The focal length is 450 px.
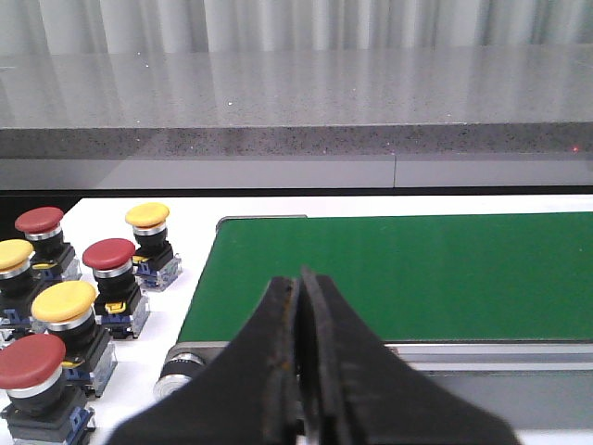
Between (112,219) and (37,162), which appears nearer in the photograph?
(112,219)

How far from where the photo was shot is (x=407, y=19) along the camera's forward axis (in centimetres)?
106.0

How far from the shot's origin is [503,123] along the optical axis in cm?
53.6

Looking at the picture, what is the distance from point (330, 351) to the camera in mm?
80

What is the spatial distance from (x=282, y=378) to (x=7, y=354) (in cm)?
25.4

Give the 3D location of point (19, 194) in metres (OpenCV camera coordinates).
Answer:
(-0.381, -0.011, 0.630)

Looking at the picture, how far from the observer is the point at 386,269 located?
0.33m

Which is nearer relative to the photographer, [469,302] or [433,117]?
[469,302]

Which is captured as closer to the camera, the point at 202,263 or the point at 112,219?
the point at 202,263

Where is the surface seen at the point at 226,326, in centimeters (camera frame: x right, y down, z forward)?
(-4.3, 7.6, 27.9)

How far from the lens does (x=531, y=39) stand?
1087 millimetres

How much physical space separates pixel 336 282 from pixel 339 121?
0.29m

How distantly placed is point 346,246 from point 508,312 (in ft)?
0.40

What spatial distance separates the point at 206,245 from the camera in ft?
1.62

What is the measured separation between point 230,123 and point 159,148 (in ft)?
0.32

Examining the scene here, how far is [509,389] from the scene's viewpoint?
27.5 cm

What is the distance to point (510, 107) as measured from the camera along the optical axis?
592 millimetres
